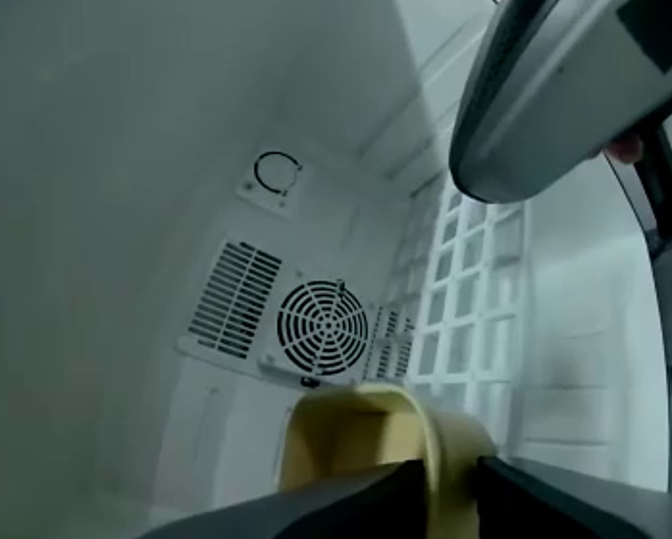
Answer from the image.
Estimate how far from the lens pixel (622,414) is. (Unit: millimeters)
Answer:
165 millimeters
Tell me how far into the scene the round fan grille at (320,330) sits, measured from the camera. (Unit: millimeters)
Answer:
247 millimeters
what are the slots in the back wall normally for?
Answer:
they normally let air flow through.
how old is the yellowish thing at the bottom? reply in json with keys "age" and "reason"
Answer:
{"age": null, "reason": "can't tell how old it is from a photo"}
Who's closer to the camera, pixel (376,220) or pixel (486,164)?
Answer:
pixel (486,164)
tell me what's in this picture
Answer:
it's a tilted view inside a white cabinet that looks like a fridge or freezer, with vents on the back wall, a white grid to the side, and a hollow yellowish object between dark gripper fingers.
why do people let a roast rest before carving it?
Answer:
resting helps the meat hold on to its juices when it's cut.
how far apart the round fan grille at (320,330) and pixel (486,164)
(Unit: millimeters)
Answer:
201 millimeters
